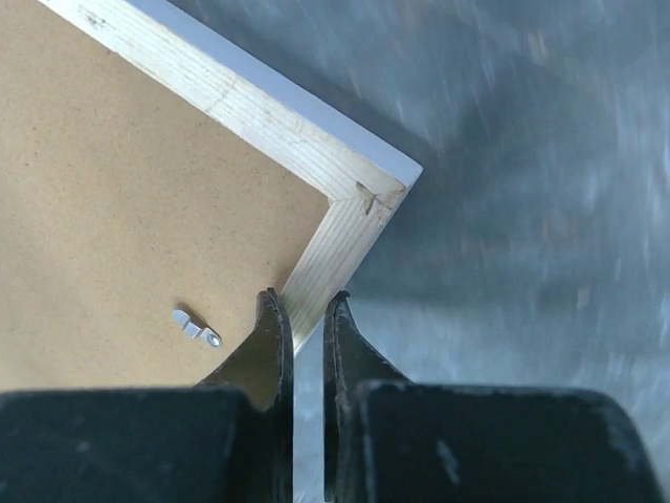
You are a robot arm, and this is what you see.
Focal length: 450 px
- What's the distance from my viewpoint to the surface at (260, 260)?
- Close to 15.6 cm.
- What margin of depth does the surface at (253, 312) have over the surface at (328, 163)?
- Estimated 3.4 cm.
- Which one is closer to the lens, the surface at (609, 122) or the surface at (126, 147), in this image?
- That would be the surface at (609, 122).
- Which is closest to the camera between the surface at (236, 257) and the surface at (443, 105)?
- It looks like the surface at (443, 105) is nearer.
